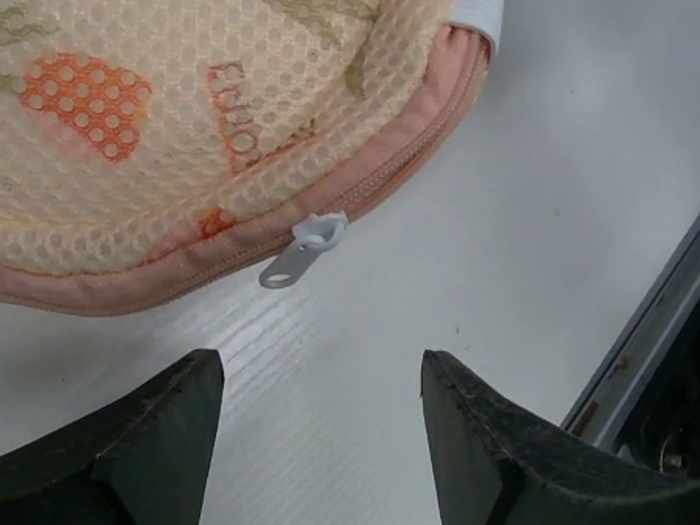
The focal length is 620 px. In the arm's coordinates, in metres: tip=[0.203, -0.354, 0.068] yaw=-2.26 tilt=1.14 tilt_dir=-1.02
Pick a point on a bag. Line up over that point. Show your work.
Bag: at (105, 110)
Going straight down, the gripper lands at: (219, 373)
Offset right in the picture ≈ -0.059 m
Offset up in the picture ≈ 0.041 m
Picture right, in the arm's axes = (cos(yaw), sin(yaw)) = (cos(-2.26), sin(-2.26)) = (-0.636, -0.772)
Picture up, in the arm's axes = (-sin(yaw), cos(yaw)) = (0.772, -0.636)
Move = offset right × picture right + offset up × picture up = -0.059 × (-0.636, -0.772) + 0.041 × (0.772, -0.636) = (0.069, 0.019) m
Target = tip + move = (0.203, -0.354) + (0.069, 0.019) = (0.272, -0.335) m
Distance to move = √(0.069² + 0.019²) = 0.072 m
Lined up before moving (within 0.02 m)? 0.072 ≥ 0.02, so no
